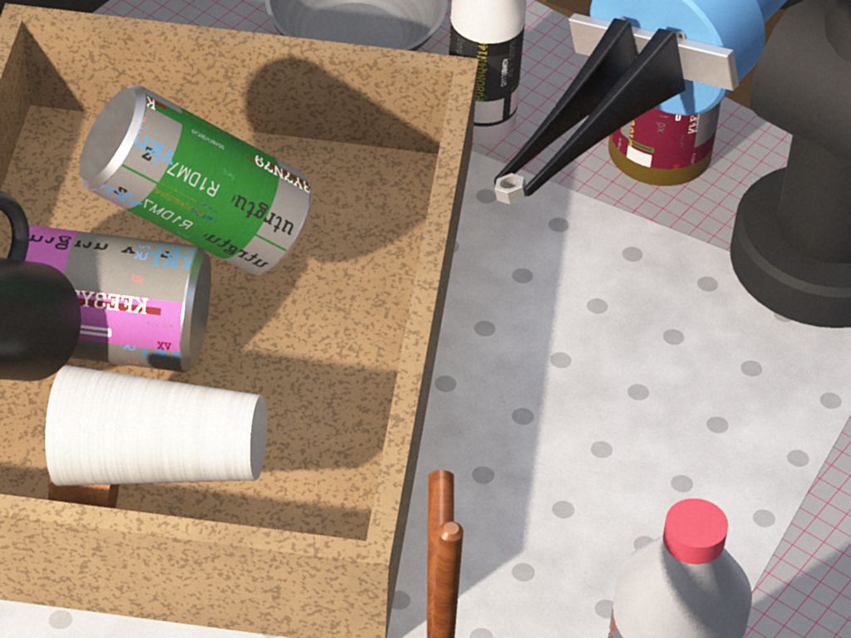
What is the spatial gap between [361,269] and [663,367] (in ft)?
0.638

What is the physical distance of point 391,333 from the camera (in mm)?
1544

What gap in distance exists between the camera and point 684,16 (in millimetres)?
1211

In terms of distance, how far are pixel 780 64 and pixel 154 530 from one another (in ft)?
1.463

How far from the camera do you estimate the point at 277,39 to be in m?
1.612

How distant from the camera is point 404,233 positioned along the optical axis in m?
1.602

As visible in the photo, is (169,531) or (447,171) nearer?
(169,531)

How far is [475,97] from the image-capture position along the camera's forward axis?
1.636 meters

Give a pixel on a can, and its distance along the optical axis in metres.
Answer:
(132, 296), 1.465 metres

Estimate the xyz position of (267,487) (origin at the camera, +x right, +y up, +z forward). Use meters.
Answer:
(-0.089, -0.095, 1.460)

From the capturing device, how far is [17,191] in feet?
5.292

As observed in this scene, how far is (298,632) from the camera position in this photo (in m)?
1.389

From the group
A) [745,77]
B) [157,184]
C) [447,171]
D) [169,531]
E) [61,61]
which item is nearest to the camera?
[169,531]

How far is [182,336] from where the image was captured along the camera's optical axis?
1.468 metres

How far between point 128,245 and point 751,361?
37.7 cm

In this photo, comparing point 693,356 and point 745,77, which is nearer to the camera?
point 693,356

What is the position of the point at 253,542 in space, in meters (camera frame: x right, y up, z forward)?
(-0.089, -0.116, 1.342)

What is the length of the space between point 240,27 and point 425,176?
0.618 feet

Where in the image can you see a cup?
(150,431)
